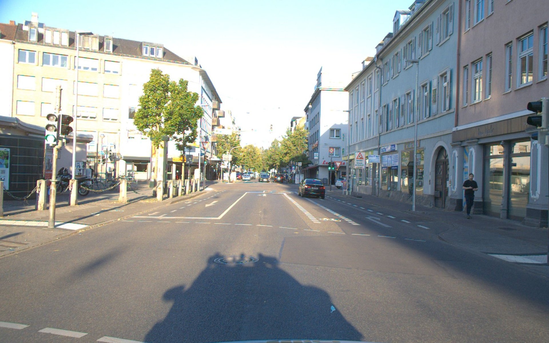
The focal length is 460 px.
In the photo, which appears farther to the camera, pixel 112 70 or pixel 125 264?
pixel 112 70

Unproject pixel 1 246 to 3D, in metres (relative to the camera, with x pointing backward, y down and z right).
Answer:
(-9.63, 1.55, -5.78)

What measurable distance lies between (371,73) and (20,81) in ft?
148

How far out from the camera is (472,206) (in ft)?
62.3

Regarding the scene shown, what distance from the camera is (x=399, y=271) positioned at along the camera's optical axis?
755 cm

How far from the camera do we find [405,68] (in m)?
31.8

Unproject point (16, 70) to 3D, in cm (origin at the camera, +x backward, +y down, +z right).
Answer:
(-5880, -1190, -3340)

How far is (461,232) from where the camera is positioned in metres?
13.8

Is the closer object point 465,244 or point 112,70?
point 465,244

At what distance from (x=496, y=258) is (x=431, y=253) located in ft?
4.37

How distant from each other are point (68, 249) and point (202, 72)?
64.4 m

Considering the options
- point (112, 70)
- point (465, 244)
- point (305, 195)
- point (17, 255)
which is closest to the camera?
point (17, 255)

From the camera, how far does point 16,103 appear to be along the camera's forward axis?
58.8 metres

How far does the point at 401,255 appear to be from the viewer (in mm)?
8978

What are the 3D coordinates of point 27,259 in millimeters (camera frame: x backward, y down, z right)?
(-8328, 1559, -4544)

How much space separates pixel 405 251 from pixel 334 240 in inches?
68.5

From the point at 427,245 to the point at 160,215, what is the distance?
9.90 meters

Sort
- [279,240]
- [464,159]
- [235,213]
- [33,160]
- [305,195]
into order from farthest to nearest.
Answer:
1. [305,195]
2. [464,159]
3. [33,160]
4. [235,213]
5. [279,240]

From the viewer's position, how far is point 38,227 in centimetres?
1273

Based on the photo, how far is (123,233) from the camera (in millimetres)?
11638

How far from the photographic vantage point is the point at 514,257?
380 inches

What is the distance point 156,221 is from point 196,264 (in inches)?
305

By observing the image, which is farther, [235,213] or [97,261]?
[235,213]
